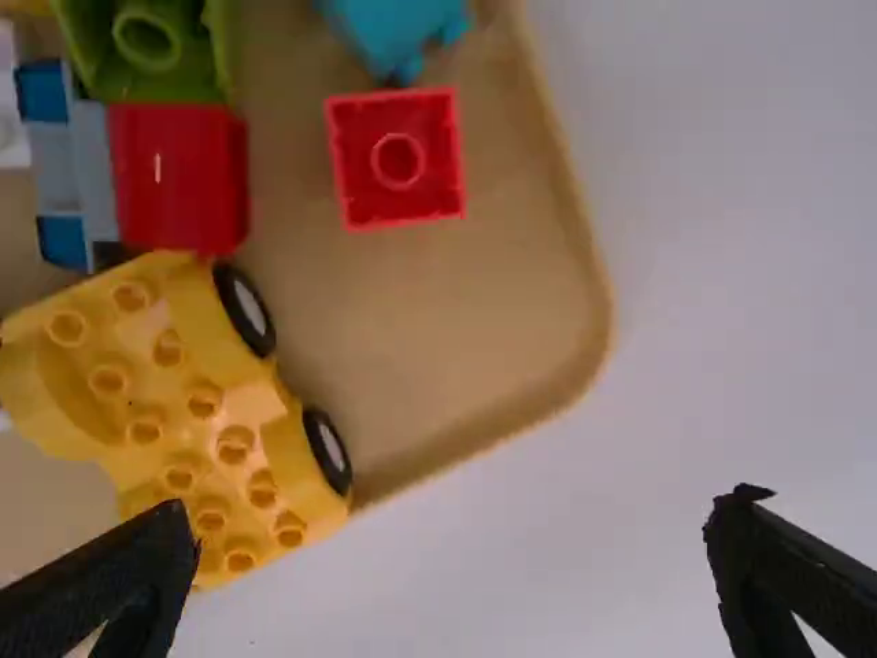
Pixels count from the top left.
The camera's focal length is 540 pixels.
estimated width of the small red block at (396, 161): 0.031 metres
the wooden tray compared to the larger red block at (180, 177), nearer: the larger red block
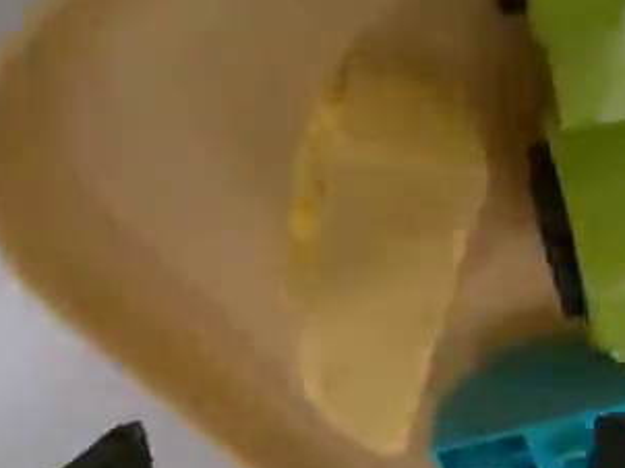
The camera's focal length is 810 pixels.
estimated width of the pale yellow block: 0.026 metres
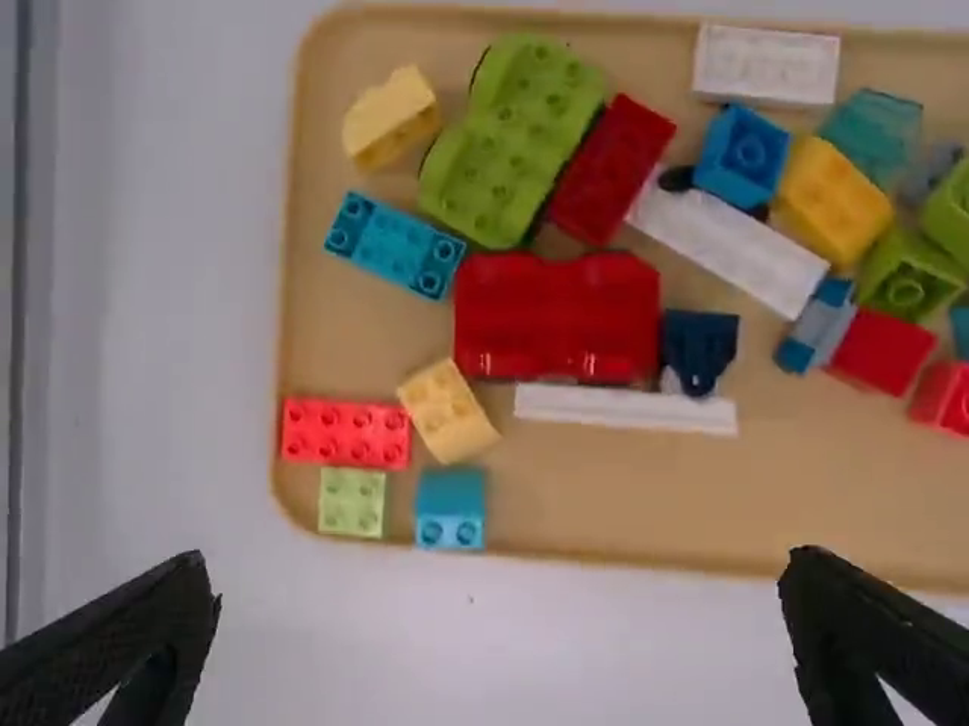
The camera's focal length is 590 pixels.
estimated width of the blue block at (742, 155): 0.038 metres
